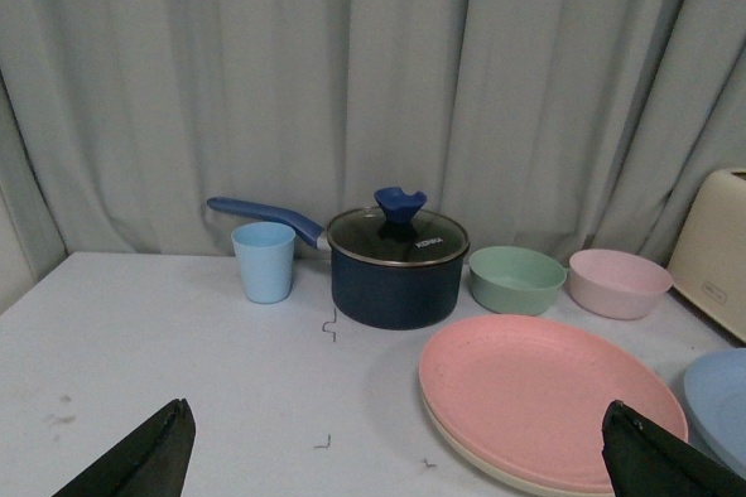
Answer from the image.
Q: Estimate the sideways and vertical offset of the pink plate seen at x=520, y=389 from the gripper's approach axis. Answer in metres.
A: 0.163 meters right and 0.247 meters down
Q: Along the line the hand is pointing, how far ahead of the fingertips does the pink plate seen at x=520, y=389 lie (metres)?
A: 0.296 meters
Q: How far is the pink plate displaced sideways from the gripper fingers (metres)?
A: 0.163 meters right
